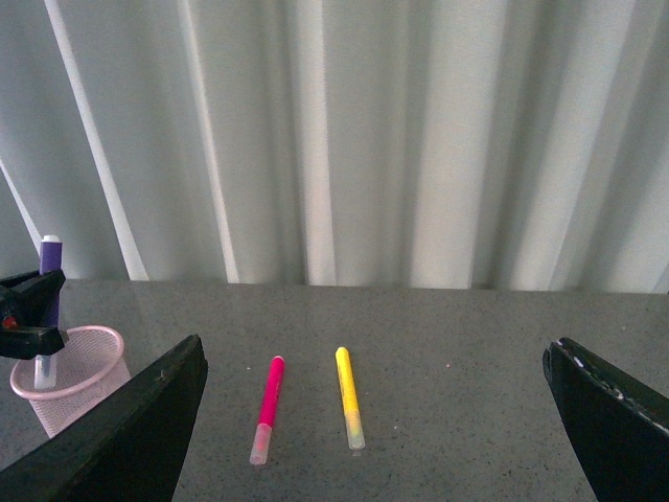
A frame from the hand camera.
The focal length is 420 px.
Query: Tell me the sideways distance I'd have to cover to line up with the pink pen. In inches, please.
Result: left by 3.1
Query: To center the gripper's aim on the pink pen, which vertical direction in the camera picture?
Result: down
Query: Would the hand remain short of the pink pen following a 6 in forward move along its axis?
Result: yes
